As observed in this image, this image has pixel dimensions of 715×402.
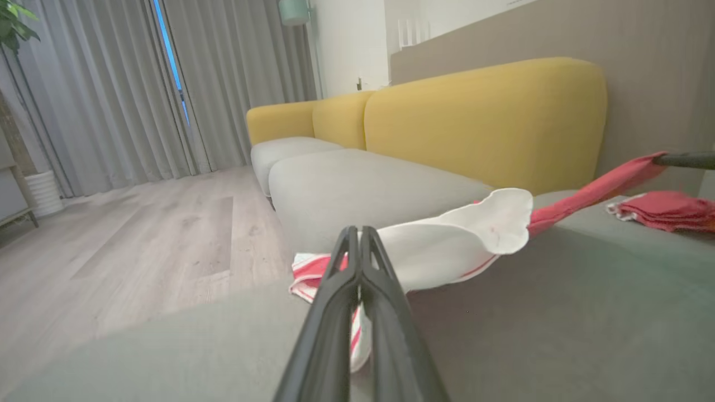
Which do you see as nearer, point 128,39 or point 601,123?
point 601,123

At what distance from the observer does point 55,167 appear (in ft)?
8.586

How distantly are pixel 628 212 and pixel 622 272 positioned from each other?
192 mm

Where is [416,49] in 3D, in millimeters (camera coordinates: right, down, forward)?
(336, -917, 1517)

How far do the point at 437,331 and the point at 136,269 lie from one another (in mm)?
1452

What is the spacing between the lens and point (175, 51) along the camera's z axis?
2.769m

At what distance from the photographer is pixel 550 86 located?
0.671 metres

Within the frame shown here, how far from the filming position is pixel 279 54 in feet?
10.323

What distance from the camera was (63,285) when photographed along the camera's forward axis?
3.750ft

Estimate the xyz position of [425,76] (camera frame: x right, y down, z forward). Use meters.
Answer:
(0.381, -0.756, 1.502)

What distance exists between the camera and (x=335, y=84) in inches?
107.95

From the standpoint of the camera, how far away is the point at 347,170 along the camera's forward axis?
99.8 cm

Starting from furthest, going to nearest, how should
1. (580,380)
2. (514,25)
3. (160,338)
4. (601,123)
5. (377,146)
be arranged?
(377,146), (514,25), (601,123), (160,338), (580,380)

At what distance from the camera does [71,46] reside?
242.3 centimetres

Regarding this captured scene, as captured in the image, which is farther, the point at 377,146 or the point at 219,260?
the point at 377,146

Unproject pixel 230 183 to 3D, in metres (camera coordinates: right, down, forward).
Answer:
(-1.177, -0.269, 2.535)

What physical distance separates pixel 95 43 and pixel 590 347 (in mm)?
3995

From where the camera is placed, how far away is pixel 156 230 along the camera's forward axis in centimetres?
164.3

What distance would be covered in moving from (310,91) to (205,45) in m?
1.210

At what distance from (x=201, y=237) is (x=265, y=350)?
142.7 centimetres

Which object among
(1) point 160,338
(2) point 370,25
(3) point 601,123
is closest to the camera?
(1) point 160,338

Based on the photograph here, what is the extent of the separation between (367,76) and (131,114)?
8.364 ft

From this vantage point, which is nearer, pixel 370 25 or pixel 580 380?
pixel 580 380
